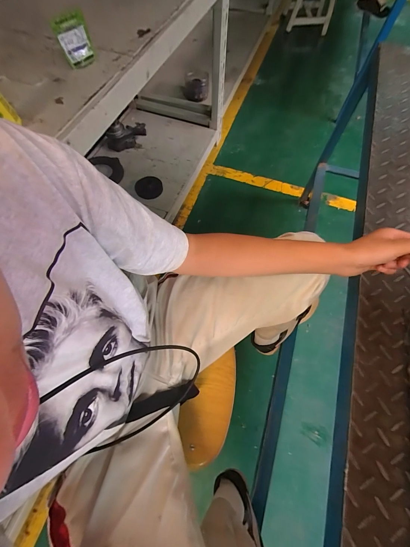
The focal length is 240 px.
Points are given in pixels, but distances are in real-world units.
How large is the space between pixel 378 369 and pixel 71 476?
0.51 metres

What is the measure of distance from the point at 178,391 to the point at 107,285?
272mm

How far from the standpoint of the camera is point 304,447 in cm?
90.6

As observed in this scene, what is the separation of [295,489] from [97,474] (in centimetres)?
80.9

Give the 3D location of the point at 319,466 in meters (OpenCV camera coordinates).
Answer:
(0.412, 0.690, 0.877)

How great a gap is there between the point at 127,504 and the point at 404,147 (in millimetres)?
878

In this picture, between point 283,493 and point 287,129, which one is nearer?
point 283,493

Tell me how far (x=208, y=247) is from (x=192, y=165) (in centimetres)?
109.2

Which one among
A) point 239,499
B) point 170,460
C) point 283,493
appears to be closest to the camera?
point 170,460

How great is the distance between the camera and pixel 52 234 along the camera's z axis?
0.23 meters

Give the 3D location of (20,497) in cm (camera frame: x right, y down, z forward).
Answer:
(-19.9, 24.2, 26.5)

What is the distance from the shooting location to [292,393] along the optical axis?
980mm

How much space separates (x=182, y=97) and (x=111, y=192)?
1723 mm

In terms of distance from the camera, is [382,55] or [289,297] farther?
[382,55]

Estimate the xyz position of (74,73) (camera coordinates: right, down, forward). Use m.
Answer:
(-0.329, -0.503, 0.615)

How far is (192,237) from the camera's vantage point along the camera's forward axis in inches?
16.10

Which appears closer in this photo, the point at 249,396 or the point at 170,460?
the point at 170,460

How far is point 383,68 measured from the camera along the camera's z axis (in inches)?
26.75

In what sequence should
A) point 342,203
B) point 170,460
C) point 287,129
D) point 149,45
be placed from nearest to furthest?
point 170,460 → point 149,45 → point 342,203 → point 287,129

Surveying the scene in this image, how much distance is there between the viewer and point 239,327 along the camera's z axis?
49.3 cm

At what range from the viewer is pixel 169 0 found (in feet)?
2.51

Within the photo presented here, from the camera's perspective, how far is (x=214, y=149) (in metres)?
1.51

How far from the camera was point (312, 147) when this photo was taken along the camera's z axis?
159.0 cm
